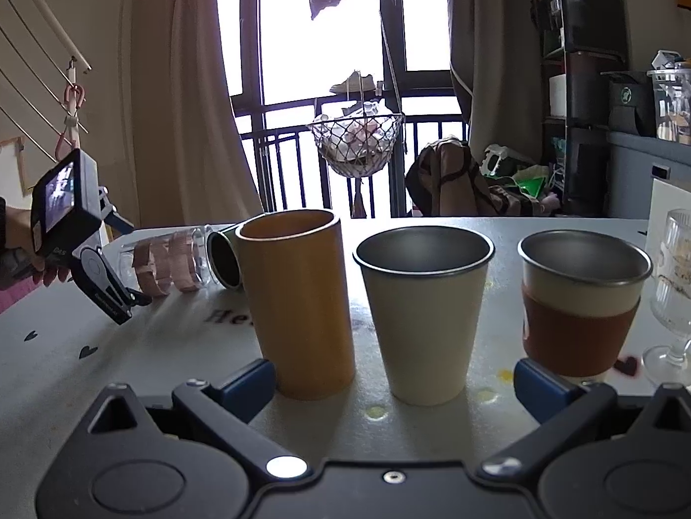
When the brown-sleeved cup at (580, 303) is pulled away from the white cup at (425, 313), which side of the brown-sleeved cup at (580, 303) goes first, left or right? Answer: right
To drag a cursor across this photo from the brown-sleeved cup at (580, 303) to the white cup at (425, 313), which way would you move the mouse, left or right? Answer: left
